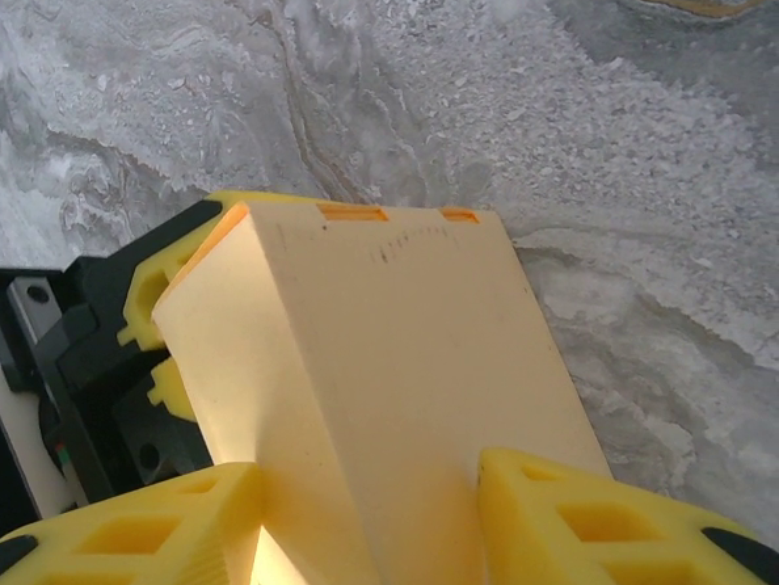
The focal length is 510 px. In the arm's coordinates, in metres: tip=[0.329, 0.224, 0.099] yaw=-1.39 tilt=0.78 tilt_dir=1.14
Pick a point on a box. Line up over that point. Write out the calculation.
Box: pixel (384, 360)
Spot straight below the gripper: (366, 476)
Offset right in the image ≈ 0.003 m
Offset up in the image ≈ 0.021 m
Image right, in the arm's axes = (cos(yaw), sin(yaw)) = (cos(-1.39), sin(-1.39)) = (0.180, -0.984)
Image up, in the arm's axes = (-sin(yaw), cos(yaw)) = (0.984, 0.180)
Move = offset right * image right + offset up * image up = 0.003 * (0.180, -0.984) + 0.021 * (0.984, 0.180) = (0.021, 0.001) m
New position = tip + move = (0.329, 0.224) + (0.021, 0.001) = (0.350, 0.225) m
Length of the move = sqrt(0.021^2 + 0.001^2) = 0.021 m
Lined up before the move (within 0.02 m)? 0.021 >= 0.02, so no
